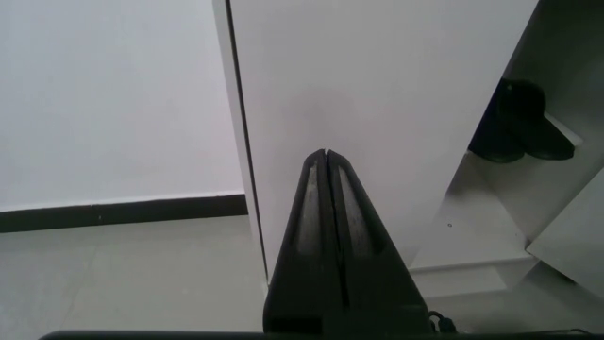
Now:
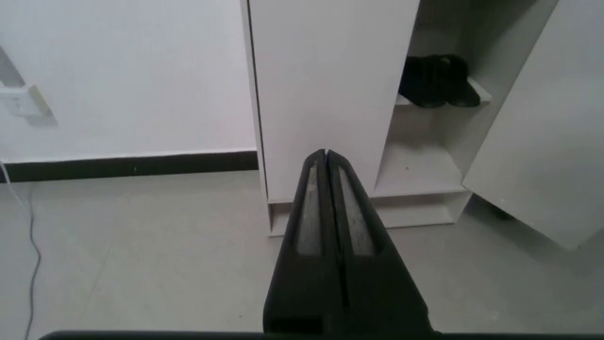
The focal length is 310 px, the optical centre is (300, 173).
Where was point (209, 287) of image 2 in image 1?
out of view
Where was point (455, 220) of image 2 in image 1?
[510, 287]
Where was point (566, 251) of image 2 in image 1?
out of view
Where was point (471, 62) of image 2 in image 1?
[545, 87]
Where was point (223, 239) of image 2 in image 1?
[205, 319]
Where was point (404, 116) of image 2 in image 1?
hidden
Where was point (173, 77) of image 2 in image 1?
[134, 109]
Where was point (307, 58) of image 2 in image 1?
[323, 106]
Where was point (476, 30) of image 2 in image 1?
[556, 43]
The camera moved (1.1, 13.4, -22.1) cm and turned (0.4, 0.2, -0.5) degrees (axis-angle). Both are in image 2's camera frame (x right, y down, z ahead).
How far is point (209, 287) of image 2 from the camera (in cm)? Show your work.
Match in image 1: out of view, so can't triangulate
Estimated depth ≈ 80.5 cm
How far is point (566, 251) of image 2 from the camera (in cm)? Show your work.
Match in image 1: out of view, so can't triangulate
Estimated depth ≈ 87.3 cm
